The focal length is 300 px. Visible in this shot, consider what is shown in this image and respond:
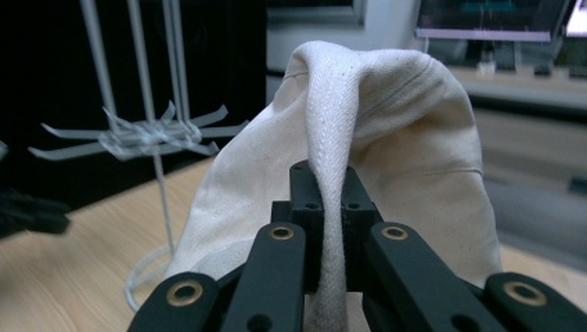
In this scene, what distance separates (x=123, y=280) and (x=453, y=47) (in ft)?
6.43

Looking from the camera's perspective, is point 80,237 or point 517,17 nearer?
point 80,237

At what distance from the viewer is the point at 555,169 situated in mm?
1260

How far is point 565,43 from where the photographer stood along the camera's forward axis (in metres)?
1.42

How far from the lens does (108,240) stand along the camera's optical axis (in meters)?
0.47

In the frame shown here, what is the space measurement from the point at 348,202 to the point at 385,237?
0.02 meters

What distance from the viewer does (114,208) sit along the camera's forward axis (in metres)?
0.55

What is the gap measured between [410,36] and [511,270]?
5.548 feet

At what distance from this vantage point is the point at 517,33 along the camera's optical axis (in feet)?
4.92

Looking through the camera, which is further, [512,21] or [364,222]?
[512,21]

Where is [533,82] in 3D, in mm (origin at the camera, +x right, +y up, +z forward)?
(1026, 356, 1273)

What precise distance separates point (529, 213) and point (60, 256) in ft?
6.22

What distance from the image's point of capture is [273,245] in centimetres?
6.6

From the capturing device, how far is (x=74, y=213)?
534 millimetres

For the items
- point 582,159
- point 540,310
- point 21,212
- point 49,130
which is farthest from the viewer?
point 582,159

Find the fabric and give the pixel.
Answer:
(386, 139)

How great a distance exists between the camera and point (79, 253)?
1.459 ft

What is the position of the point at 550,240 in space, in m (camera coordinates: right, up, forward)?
(1.162, -0.336, 1.349)
